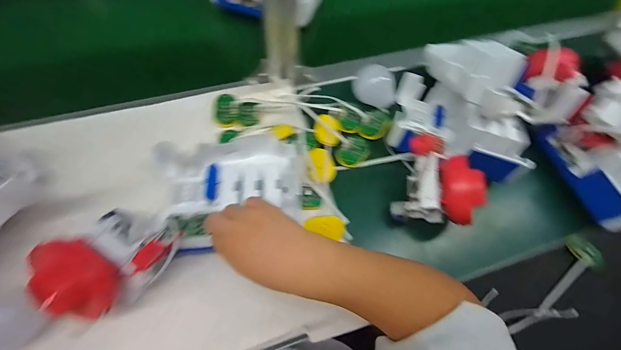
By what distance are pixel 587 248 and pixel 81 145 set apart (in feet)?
2.819

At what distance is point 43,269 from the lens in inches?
10.41

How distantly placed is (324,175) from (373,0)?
2.362ft

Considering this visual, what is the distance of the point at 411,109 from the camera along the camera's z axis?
1.495ft

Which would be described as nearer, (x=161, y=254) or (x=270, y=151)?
(x=161, y=254)

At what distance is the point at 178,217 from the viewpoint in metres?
0.350

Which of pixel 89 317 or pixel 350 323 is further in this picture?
pixel 350 323

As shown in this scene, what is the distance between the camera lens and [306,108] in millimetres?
423

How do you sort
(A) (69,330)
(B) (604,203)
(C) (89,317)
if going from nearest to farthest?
(C) (89,317), (A) (69,330), (B) (604,203)

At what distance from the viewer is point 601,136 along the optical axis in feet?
1.388

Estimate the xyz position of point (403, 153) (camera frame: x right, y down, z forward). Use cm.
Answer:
(13.6, -3.2, 41.1)

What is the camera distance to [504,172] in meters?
0.387

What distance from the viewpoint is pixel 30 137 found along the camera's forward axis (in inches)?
15.60

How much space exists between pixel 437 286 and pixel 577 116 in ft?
1.165

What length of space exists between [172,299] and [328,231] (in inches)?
8.29

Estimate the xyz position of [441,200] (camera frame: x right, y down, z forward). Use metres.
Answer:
(0.155, 0.030, 0.333)

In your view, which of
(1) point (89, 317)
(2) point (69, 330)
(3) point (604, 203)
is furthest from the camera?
(3) point (604, 203)

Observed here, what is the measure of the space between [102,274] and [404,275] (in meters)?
0.300

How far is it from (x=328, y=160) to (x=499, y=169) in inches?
9.36

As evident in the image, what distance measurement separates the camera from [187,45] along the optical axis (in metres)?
0.609

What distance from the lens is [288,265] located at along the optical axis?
0.919 ft

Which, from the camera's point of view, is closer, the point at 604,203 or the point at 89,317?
the point at 89,317

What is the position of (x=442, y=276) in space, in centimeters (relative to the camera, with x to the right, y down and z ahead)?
(13.1, 10.1, 28.0)
